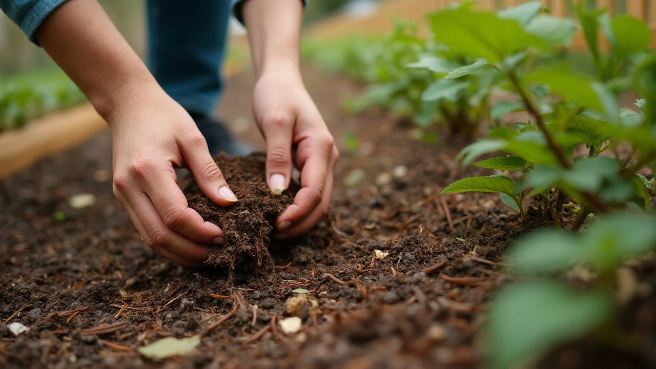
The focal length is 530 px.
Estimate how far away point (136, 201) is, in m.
0.581
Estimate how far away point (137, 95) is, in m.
0.624
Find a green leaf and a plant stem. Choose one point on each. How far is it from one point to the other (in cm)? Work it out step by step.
Green leaf: pixel (480, 34), depth ≈ 41.2 cm
Plant stem: pixel (550, 138), depth ≈ 41.8 cm
Offset in the image plane ≈ 9.8 cm
Depth offset = 41.8 - 41.2 = 0.6 cm
Total distance = √(offset in the image plane² + depth offset²) = √(9.8² + 0.6²) = 9.8 cm
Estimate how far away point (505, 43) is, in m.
0.413
